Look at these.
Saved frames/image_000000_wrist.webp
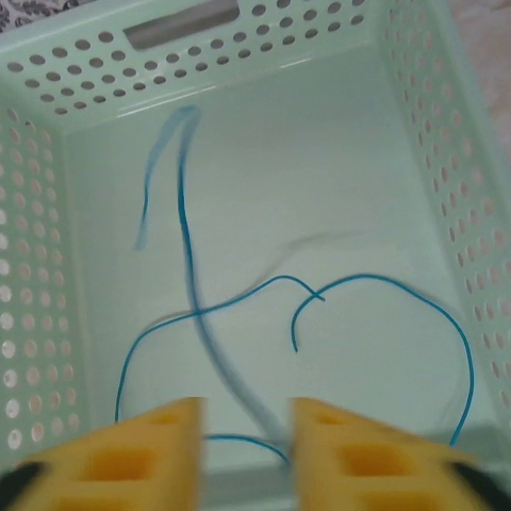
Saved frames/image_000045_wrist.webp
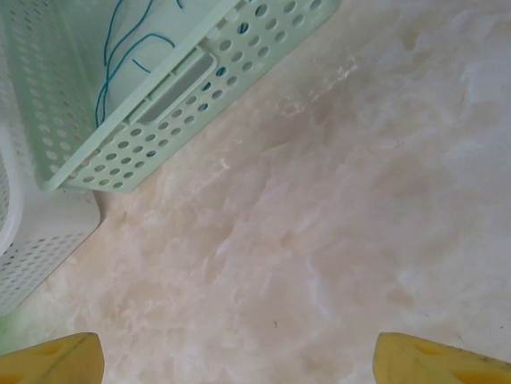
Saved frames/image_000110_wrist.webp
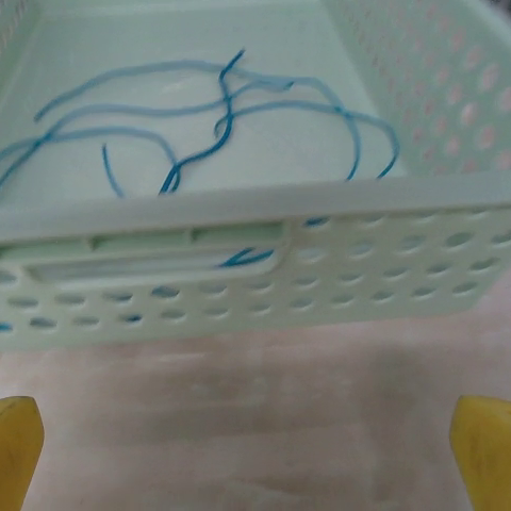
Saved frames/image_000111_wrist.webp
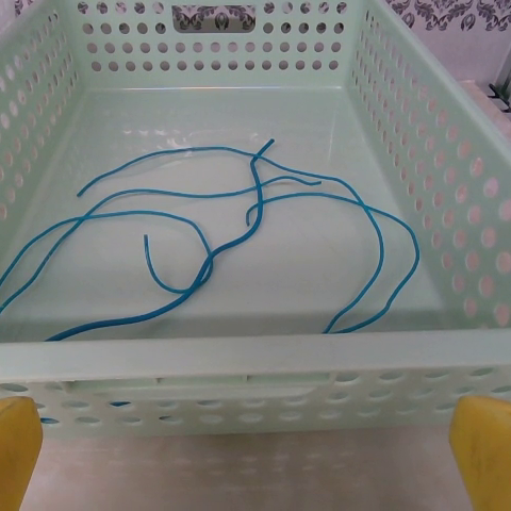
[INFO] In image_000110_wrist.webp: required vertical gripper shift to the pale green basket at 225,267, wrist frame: up: 1.6 centimeters
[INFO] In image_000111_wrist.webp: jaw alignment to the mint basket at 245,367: left: 0.1 centimeters, then up: 0.4 centimeters
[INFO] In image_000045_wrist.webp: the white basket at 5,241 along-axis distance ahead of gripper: 13.7 centimeters
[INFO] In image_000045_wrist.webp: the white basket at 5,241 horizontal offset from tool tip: left: 15.7 centimeters
